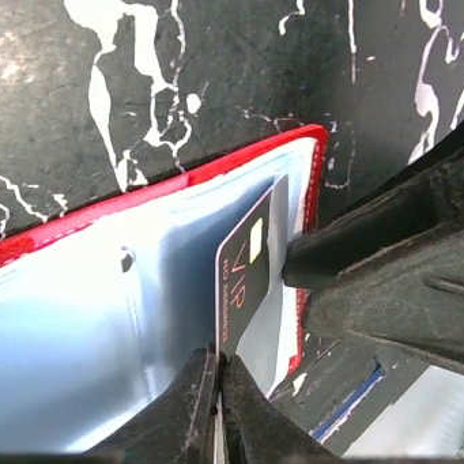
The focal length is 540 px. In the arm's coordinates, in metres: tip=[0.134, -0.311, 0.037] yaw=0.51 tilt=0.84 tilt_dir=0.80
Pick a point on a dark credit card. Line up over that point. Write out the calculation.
Dark credit card: at (241, 256)
Spot straight below the gripper: (179, 338)
Offset right in the image ≈ 0.017 m
Offset up in the image ≈ 0.025 m
Image right, in the arm's axes = (cos(yaw), sin(yaw)) = (cos(0.51), sin(0.51)) = (0.873, 0.488)
Image up, in the arm's axes = (-sin(yaw), cos(yaw)) = (-0.488, 0.873)
Move = offset right × image right + offset up × image up = 0.017 × (0.873, 0.488) + 0.025 × (-0.488, 0.873) = (0.003, 0.030) m
Target = tip + move = (0.134, -0.311) + (0.003, 0.030) = (0.137, -0.281) m
Distance to move = √(0.003² + 0.030²) = 0.030 m
Lined up already (within 0.02 m)? 0.030 ≥ 0.02, so no
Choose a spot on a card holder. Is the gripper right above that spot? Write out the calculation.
Card holder: at (48, 347)
Spot straight below the gripper: (179, 338)
Offset right in the image ≈ -0.037 m
Offset up in the image ≈ 0.020 m
Image right, in the arm's axes = (cos(yaw), sin(yaw)) = (cos(0.51), sin(0.51)) = (0.873, 0.488)
Image up, in the arm's axes = (-sin(yaw), cos(yaw)) = (-0.488, 0.873)
Move = offset right × image right + offset up × image up = -0.037 × (0.873, 0.488) + 0.020 × (-0.488, 0.873) = (-0.042, -0.001) m
Target = tip + move = (0.134, -0.311) + (-0.042, -0.001) = (0.092, -0.312) m
Distance to move = √((-0.042)² + (-0.001)²) = 0.042 m
Lined up (within 0.02 m)? 0.042 ≥ 0.02, so no
